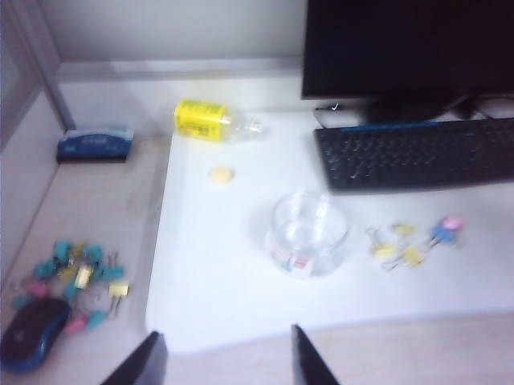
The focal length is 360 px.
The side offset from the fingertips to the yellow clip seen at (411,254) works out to 202 mm right.
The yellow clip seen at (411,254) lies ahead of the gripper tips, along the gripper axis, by 322 mm.
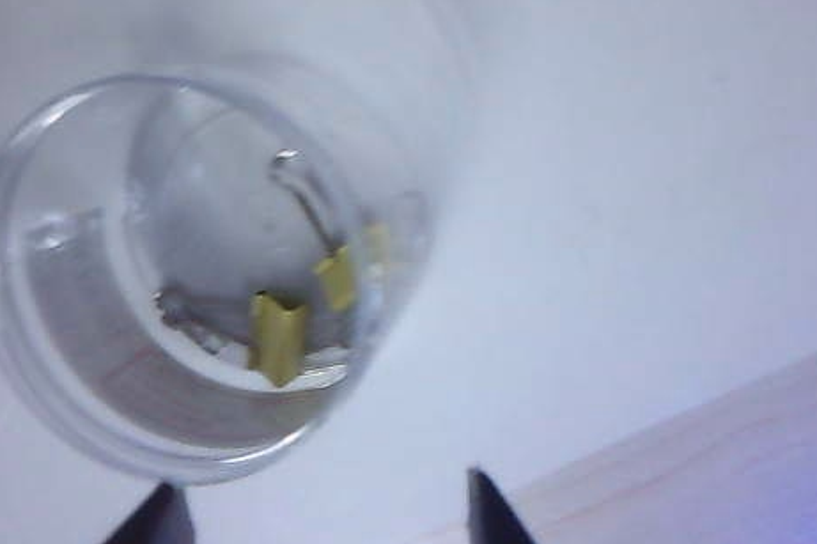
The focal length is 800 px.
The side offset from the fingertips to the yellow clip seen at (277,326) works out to 30 mm left.
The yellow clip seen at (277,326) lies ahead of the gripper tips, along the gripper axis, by 123 mm.
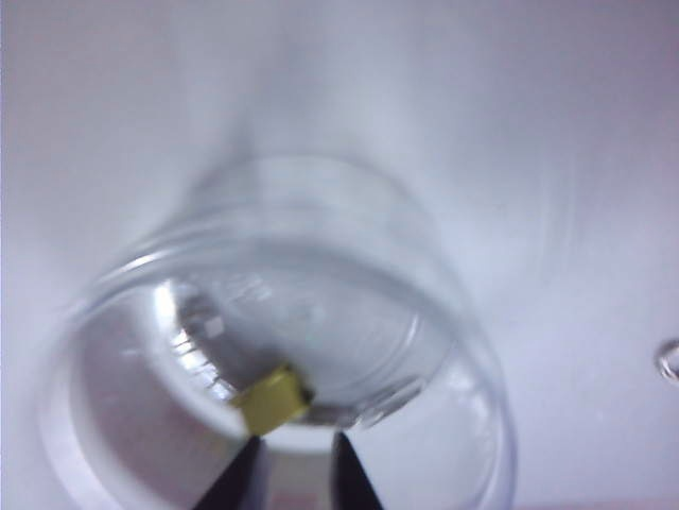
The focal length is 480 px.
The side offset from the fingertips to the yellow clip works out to 15 mm left.
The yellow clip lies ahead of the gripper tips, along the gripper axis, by 53 mm.
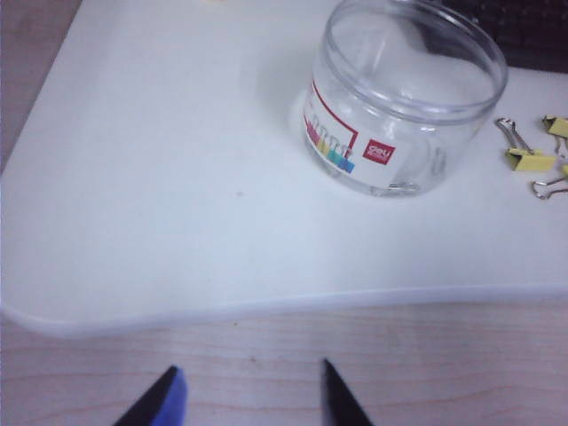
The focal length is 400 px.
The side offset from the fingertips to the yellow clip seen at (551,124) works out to 194 mm right.
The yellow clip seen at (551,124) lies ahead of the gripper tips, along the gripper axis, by 223 mm.
